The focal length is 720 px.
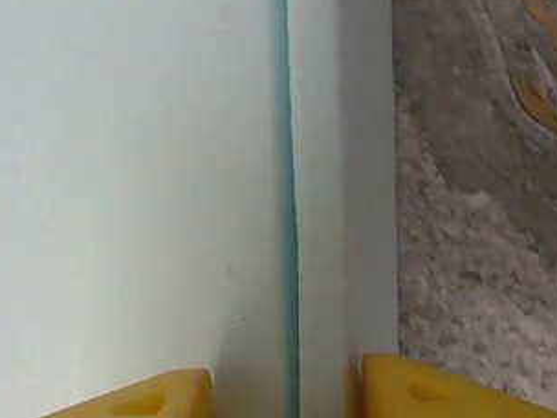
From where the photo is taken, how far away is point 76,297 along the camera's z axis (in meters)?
0.107

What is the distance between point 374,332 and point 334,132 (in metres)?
0.034

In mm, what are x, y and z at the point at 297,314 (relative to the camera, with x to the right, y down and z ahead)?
(2, 13, 93)

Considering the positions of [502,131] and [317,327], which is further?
[502,131]

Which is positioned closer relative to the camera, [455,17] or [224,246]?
[224,246]

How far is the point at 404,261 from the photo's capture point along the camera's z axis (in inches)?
5.00

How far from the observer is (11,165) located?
0.108 meters

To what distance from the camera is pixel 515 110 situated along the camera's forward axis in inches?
4.56

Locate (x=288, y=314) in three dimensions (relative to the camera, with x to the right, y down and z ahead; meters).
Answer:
(0.001, 0.013, 0.093)

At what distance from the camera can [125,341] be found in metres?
0.104

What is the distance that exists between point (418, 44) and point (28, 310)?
76 mm

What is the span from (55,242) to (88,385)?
0.021 meters

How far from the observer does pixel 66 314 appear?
0.108m

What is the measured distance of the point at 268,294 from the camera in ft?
0.307

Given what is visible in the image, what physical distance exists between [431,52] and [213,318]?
2.28 inches

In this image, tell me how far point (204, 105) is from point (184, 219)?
1.6 cm

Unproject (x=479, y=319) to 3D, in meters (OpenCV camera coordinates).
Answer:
(0.034, 0.018, 0.124)

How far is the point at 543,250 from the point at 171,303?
0.061 metres

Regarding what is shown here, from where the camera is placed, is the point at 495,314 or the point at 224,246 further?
the point at 495,314

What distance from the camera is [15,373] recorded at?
0.113 metres

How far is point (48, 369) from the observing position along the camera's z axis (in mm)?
111
